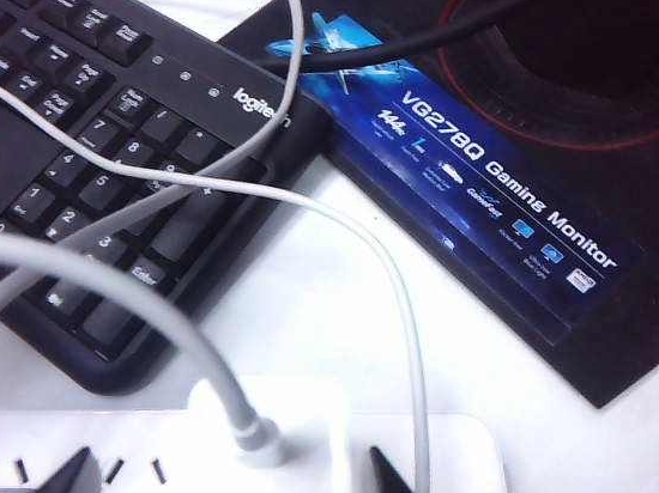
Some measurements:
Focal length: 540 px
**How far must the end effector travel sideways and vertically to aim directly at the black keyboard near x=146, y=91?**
left by 0.054 m, up by 0.015 m

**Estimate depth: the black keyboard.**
0.237 m

